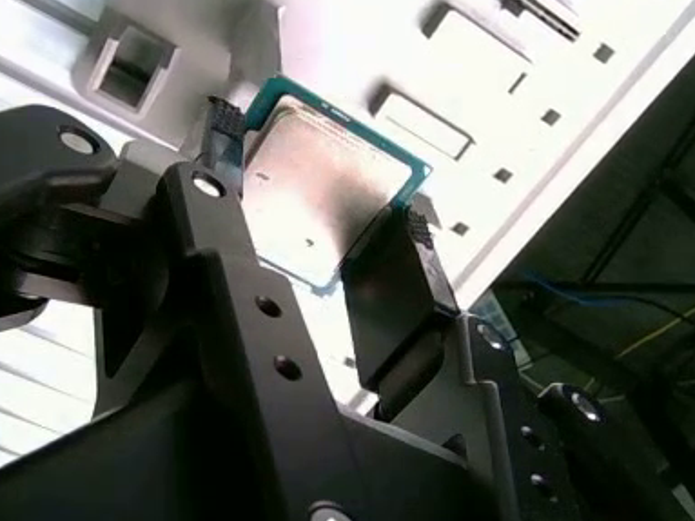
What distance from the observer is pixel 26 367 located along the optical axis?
1.534ft

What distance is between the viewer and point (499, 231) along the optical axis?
0.454 m

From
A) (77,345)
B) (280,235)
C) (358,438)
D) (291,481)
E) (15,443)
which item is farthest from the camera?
(15,443)

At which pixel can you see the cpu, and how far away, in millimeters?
(318, 189), 152 millimeters

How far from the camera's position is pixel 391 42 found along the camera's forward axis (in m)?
0.378

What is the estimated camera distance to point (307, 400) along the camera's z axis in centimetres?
8.1

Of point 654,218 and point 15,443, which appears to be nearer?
point 15,443

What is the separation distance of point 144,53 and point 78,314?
7.19 inches

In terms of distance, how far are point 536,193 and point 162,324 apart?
37.2 cm

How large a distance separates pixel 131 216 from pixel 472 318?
2.49 inches

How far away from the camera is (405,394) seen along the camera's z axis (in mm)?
132

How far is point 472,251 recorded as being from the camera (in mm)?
459

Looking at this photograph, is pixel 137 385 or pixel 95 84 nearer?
pixel 137 385

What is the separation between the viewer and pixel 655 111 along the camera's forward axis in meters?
1.316

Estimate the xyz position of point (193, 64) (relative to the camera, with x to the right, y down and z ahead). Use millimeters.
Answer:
(-80, -101, 372)

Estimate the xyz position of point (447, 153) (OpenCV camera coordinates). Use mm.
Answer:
(53, -57, 404)

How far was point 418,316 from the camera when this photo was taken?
0.136 metres

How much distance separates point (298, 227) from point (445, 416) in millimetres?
59
